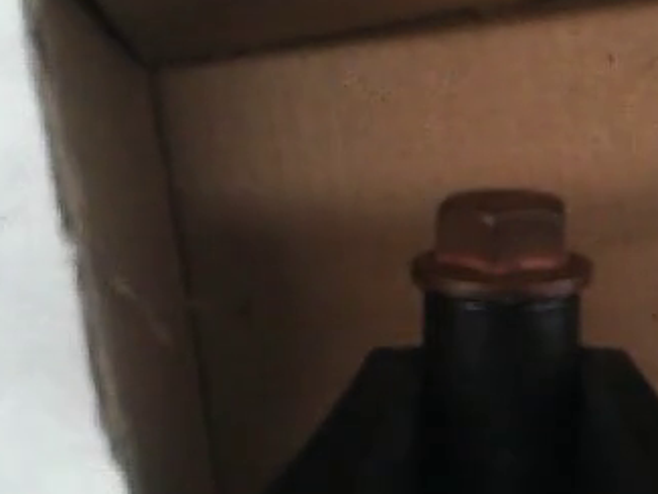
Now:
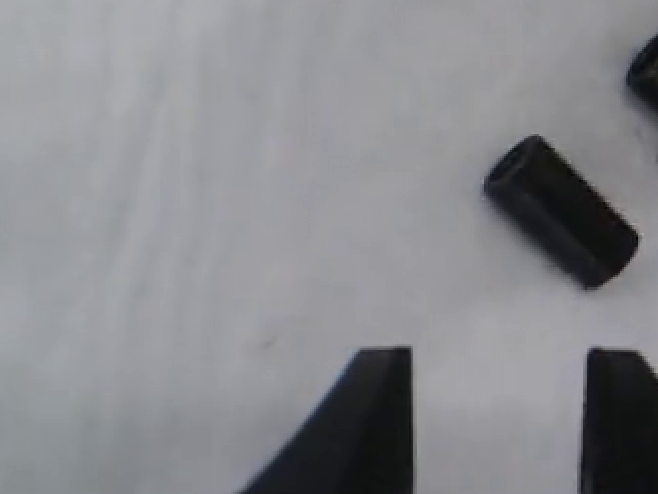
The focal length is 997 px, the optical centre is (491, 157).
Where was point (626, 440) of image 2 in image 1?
on the gripper
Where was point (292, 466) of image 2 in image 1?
on the gripper
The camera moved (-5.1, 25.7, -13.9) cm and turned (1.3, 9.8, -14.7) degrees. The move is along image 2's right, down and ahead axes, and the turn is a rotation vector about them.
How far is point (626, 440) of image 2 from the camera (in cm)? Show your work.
Match in image 1: it moves with the camera, so can't triangulate
Estimated depth ≈ 9.4 cm
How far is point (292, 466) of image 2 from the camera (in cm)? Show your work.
Match in image 1: it moves with the camera, so can't triangulate
Estimated depth ≈ 8.8 cm
